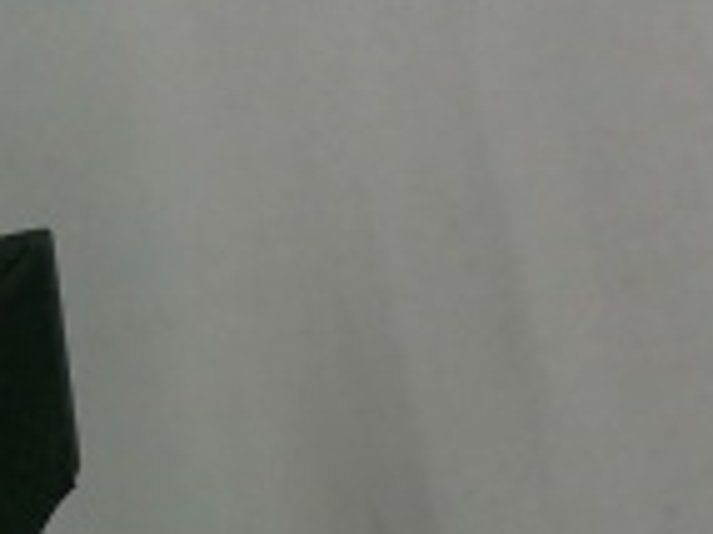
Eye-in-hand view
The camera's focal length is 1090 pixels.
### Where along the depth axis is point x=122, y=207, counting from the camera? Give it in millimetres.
212 mm.

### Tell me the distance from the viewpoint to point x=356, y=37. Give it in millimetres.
219 mm.

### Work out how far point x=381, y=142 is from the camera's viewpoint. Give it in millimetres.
214 mm.

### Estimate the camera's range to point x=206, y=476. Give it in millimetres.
202 mm.

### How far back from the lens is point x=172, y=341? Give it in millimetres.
207 mm.

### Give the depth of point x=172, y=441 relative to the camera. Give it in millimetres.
203 mm.

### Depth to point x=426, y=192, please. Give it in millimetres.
212 mm.

